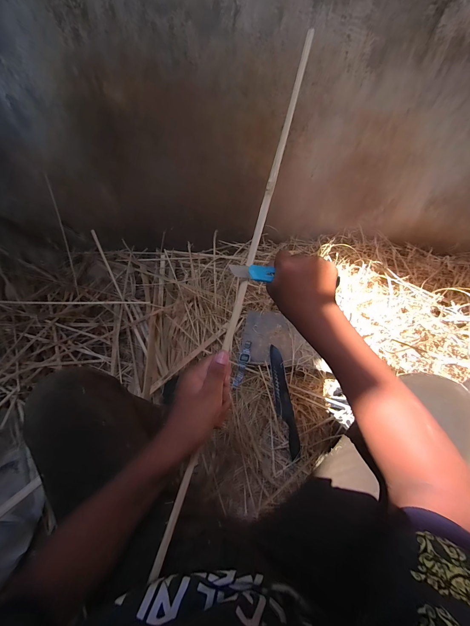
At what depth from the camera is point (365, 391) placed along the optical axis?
1.073ft

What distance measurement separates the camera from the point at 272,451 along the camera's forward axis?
71.3 cm

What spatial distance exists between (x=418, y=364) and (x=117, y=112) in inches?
46.48

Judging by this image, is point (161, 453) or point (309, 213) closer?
point (161, 453)

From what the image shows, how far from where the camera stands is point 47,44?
2.396ft

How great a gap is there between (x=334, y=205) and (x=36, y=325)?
1.109 m

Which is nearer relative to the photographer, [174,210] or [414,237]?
[414,237]

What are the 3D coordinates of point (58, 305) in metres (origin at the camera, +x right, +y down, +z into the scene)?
(-0.667, -0.027, 1.053)

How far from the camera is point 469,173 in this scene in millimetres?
806

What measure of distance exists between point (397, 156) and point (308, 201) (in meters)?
0.275

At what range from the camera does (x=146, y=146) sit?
933 mm

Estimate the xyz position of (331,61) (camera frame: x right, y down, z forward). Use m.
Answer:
(0.231, -0.603, 0.669)

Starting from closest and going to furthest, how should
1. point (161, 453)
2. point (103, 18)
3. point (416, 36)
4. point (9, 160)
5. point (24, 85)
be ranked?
point (161, 453), point (416, 36), point (103, 18), point (24, 85), point (9, 160)

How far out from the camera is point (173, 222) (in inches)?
44.96

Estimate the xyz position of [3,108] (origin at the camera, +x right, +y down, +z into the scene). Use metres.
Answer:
(-0.755, -0.669, 0.911)

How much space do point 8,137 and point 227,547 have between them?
140.8 centimetres

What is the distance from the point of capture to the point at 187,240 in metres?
1.174

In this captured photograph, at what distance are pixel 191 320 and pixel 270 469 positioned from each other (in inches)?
20.88

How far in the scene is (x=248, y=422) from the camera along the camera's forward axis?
2.498 ft

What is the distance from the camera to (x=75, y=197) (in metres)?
1.138

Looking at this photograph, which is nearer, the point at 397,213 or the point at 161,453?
the point at 161,453

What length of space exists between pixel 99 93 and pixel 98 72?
5.2cm

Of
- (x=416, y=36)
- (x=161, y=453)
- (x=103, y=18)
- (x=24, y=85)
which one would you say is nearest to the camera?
(x=161, y=453)
